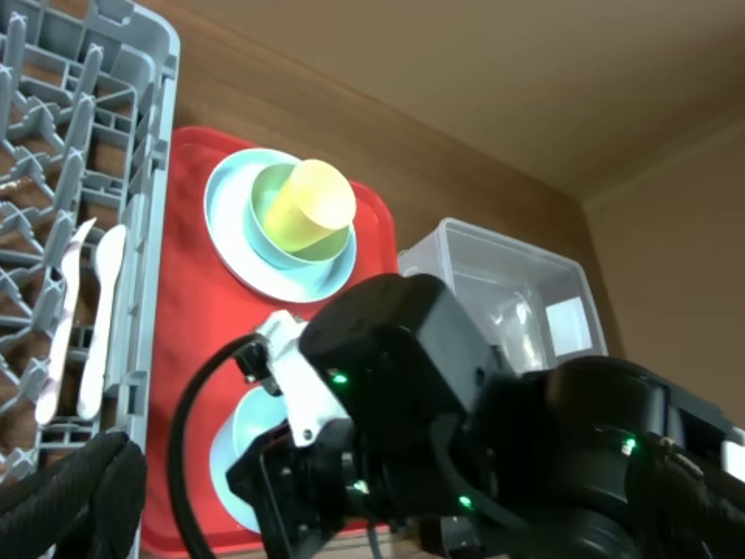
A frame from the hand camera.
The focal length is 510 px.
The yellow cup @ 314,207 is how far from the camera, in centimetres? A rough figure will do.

48 centimetres

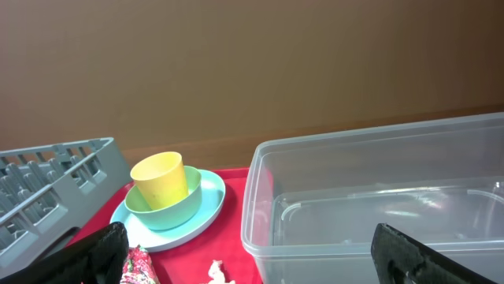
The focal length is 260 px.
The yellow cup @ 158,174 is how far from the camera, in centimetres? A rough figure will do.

36 centimetres

